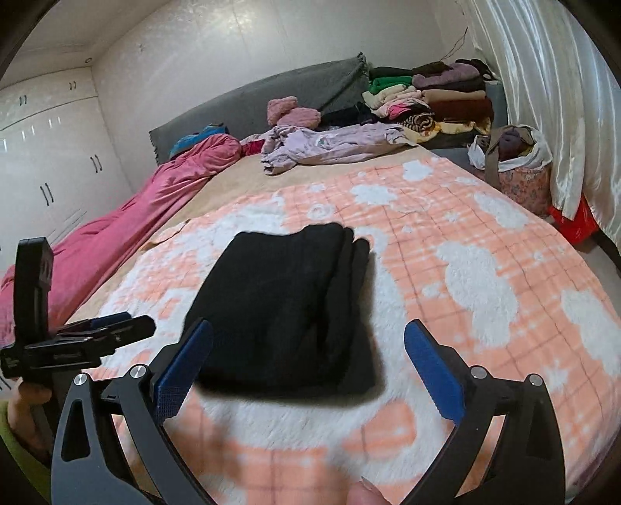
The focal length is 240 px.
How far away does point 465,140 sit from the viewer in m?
1.202

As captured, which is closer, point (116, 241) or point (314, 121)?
point (116, 241)

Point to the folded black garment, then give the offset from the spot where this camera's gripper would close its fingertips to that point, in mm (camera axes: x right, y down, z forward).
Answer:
(287, 307), offset (-20, 10, 78)

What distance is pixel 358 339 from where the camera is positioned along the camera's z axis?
0.187 metres

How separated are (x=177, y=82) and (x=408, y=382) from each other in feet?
9.096

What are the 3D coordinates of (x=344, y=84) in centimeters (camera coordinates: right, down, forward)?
(29.4, -141.5, 159.6)

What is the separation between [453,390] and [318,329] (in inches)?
5.24

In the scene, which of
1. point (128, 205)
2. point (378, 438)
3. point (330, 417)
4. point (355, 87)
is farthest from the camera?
point (355, 87)

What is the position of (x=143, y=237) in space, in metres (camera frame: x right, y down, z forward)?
(-0.651, -0.068, 0.775)

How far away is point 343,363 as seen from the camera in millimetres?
174

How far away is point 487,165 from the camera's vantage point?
1000 mm

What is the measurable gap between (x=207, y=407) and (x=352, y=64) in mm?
2250

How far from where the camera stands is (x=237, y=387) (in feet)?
0.650

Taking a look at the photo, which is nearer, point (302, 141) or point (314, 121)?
point (302, 141)

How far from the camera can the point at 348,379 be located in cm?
16.9

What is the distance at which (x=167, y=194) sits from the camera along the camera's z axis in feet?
3.078

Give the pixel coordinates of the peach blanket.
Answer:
(446,241)

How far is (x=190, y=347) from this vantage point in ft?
0.282

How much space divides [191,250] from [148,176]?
249.5 centimetres
